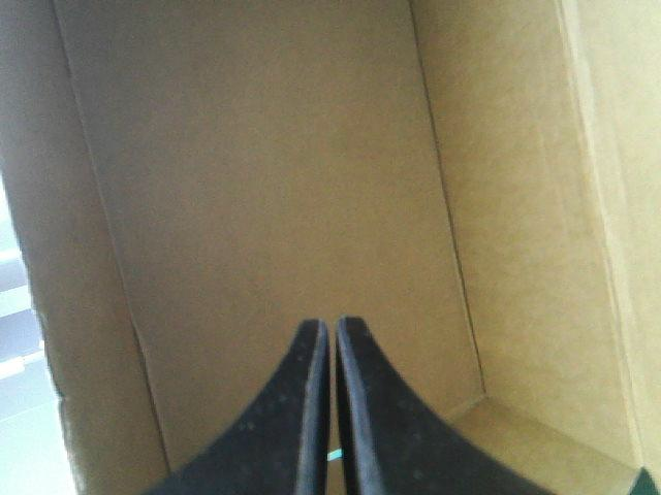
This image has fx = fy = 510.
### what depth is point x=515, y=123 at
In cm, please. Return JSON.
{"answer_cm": 24.1}

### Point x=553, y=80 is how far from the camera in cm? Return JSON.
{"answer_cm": 21.8}

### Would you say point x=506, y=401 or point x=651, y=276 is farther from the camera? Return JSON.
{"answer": "point x=506, y=401"}

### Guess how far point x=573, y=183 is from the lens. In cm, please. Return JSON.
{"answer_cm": 22.3}

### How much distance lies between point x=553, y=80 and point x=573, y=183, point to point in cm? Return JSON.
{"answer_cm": 4.5}

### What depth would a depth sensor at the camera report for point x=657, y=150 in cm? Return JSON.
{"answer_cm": 18.7}

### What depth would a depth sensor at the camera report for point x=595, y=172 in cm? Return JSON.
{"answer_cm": 21.2}

